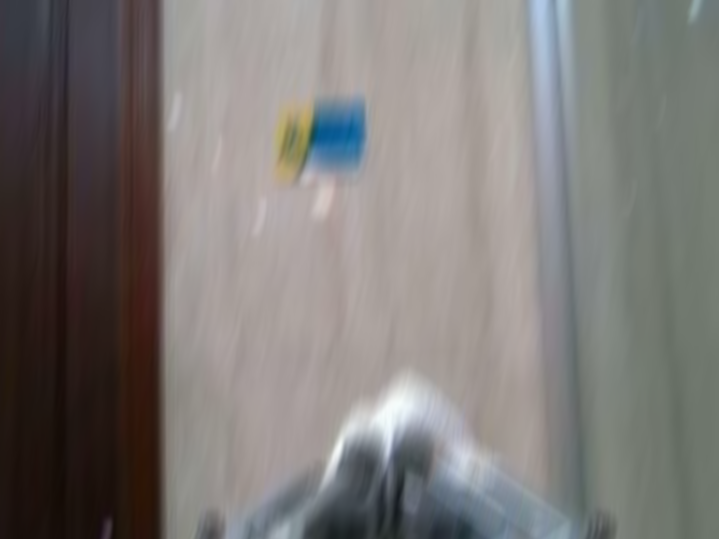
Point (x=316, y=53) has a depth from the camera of 81.7 centimetres.
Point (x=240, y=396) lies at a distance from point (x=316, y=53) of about 37.5 centimetres.
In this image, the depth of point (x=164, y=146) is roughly 80.4 centimetres.
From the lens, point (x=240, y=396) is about 77.6 centimetres away.
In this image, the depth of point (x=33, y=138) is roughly 89.9 centimetres.
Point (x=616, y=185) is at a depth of 75.5 centimetres.
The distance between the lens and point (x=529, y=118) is 80.7 centimetres.
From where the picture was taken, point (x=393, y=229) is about 79.7 centimetres away.
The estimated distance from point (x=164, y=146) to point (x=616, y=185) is 61.3 centimetres.
